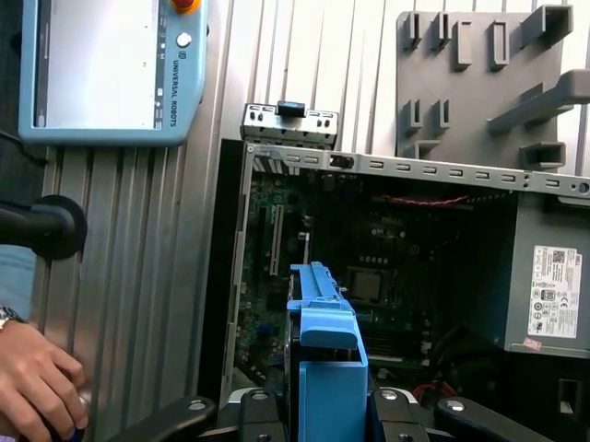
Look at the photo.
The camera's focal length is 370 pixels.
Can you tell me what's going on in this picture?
A gripper holds a blue part over an open desktop computer case on a ridged metal table, with a person's hand resting nearby.
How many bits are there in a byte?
Eight bits
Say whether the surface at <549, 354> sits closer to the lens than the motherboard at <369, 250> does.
Yes
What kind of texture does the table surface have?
It has long parallel grooves running along the metal.
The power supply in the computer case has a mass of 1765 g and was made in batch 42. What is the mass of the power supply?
The power supply has a mass of 1765 g.
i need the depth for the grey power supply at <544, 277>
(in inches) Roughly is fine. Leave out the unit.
12
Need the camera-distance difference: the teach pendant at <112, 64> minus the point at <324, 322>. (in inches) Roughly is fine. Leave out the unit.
13
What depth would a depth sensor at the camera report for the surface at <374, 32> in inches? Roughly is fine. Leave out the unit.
19
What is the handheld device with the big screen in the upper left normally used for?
It is normally used to program and control a robot arm.
